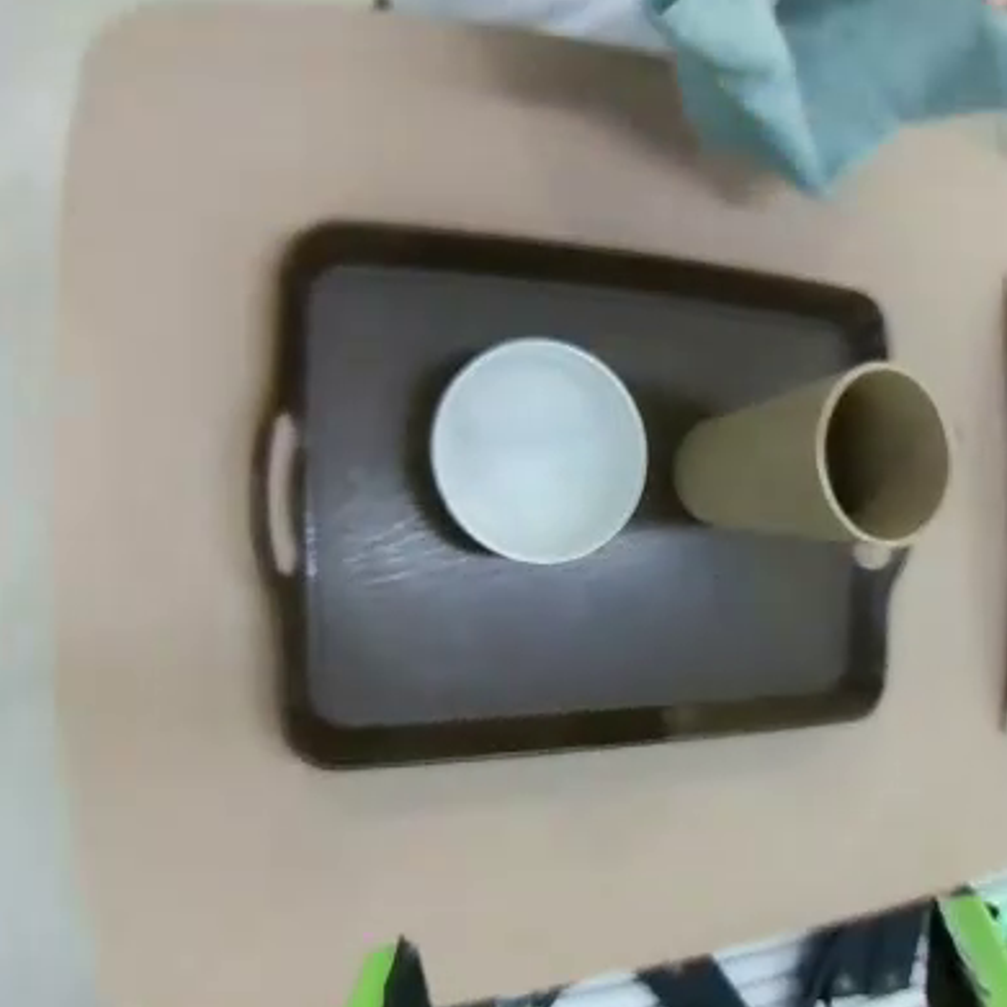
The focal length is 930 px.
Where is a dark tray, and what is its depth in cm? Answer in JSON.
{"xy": [348, 611], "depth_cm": 49.7}
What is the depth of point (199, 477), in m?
0.449
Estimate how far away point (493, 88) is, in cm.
51.6
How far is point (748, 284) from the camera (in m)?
0.623
